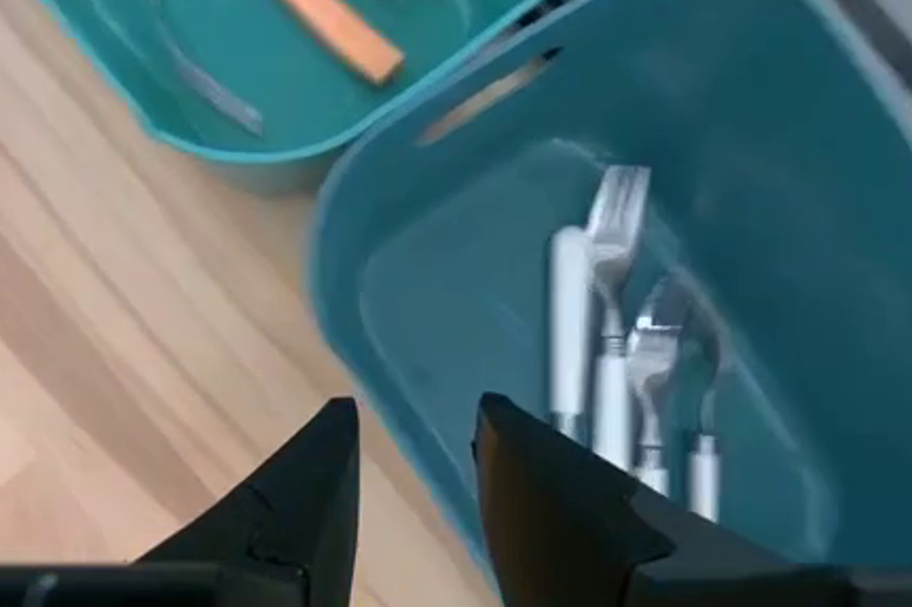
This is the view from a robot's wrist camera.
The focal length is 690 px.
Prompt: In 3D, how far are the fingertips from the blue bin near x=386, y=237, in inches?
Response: 7.9

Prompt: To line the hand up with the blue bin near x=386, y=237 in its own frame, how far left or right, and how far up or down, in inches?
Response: 0.1 to the right, then 0.9 down

